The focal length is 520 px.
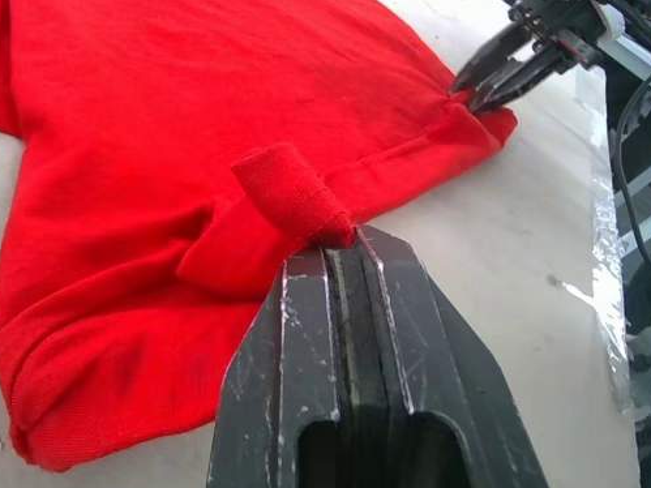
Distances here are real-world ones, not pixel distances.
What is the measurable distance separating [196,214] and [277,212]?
0.334 ft

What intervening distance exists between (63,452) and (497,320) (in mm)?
187

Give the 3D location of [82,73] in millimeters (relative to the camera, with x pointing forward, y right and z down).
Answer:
(213, -105, -74)

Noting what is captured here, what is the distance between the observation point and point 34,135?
183 mm

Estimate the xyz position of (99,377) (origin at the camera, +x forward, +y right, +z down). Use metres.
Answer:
(0.127, -0.057, 0.034)

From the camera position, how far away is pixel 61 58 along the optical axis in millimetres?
212

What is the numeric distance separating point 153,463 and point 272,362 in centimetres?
8.8

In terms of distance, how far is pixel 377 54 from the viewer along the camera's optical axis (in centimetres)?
37.2

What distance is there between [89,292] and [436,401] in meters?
0.112

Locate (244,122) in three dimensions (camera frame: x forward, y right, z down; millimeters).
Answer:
(248, -40, -60)

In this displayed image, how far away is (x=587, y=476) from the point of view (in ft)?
0.669

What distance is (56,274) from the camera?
14.2 cm

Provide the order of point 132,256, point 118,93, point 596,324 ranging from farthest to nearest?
point 596,324 > point 118,93 > point 132,256

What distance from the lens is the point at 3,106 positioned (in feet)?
0.611

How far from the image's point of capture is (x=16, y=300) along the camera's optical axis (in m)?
0.139

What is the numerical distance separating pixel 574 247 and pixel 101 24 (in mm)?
298

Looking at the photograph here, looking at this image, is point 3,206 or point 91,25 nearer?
point 3,206

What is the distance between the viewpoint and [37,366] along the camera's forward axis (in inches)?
4.96

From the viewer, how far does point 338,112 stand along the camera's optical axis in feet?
0.969

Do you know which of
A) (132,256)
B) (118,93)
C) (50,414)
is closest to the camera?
(50,414)

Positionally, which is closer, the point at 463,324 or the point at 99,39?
the point at 463,324

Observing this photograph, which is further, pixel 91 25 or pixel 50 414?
pixel 91 25

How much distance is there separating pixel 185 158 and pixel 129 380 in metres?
0.109
